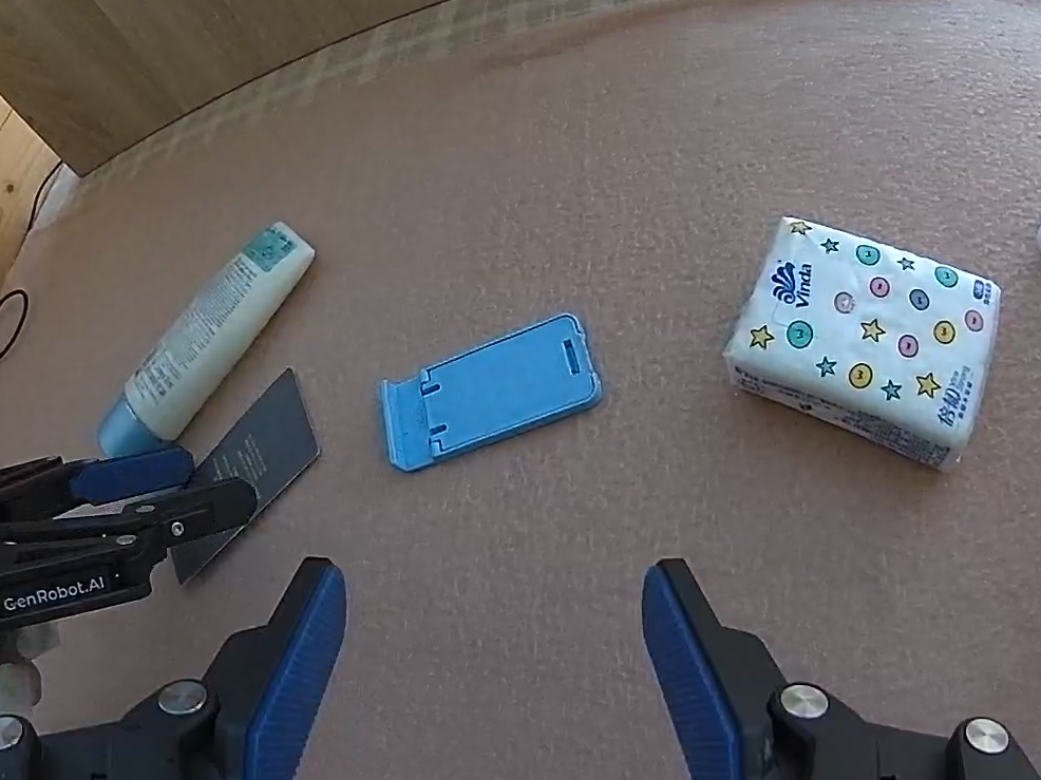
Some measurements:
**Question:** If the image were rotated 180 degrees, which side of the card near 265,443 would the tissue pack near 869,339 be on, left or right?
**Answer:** left

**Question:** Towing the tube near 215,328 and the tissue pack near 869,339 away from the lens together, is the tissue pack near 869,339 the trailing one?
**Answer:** yes

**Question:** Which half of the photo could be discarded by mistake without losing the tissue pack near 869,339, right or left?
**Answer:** left

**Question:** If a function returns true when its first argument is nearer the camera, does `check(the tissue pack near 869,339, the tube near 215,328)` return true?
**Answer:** yes

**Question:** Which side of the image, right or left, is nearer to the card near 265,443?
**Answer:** left

